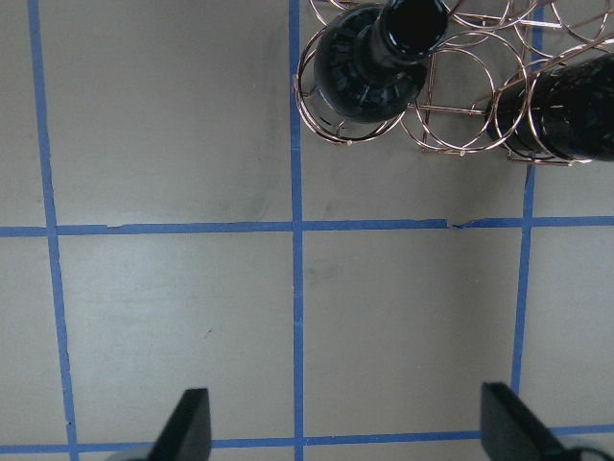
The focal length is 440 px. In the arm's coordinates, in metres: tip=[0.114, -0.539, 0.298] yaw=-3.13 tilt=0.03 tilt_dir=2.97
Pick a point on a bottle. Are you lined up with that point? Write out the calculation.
Bottle: at (371, 52)
Where the gripper would land: (313, 258)
Gap right in the image ≈ 0.025 m
Gap up in the image ≈ 0.142 m
Image right, in the arm's axes = (cos(yaw), sin(yaw)) = (cos(-3.13), sin(-3.13)) = (-1.000, -0.012)
Image up, in the arm's axes = (-sin(yaw), cos(yaw)) = (0.012, -1.000)
Move = gap right · image right + gap up · image up = 0.025 · (-1.000, -0.012) + 0.142 · (0.012, -1.000) = (-0.023, -0.142) m
Goal = tip + move = (0.114, -0.539) + (-0.023, -0.142) = (0.091, -0.681) m
Length of the move = √((-0.023)² + (-0.142)²) = 0.144 m
Lined up (within 0.02 m)? 0.144 ≥ 0.02, so no
